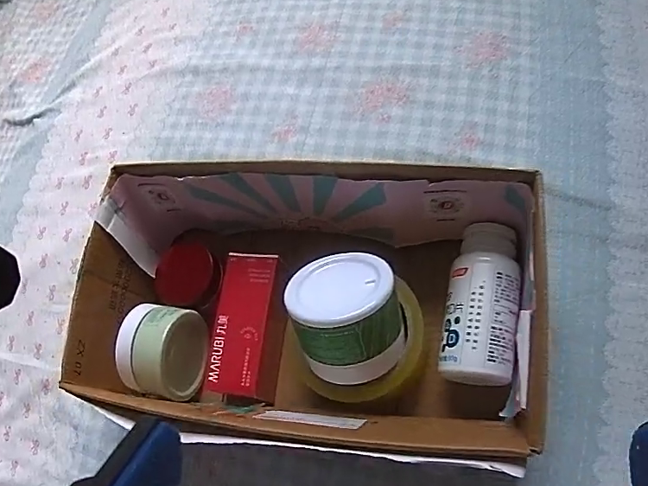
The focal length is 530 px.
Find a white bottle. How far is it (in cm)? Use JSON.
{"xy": [486, 276], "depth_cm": 34.4}
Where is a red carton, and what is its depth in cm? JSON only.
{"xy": [240, 369], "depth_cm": 35.4}
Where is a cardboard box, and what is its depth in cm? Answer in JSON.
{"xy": [294, 209], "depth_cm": 38.7}
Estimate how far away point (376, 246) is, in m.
0.406
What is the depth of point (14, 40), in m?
0.614
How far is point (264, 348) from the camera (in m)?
0.362
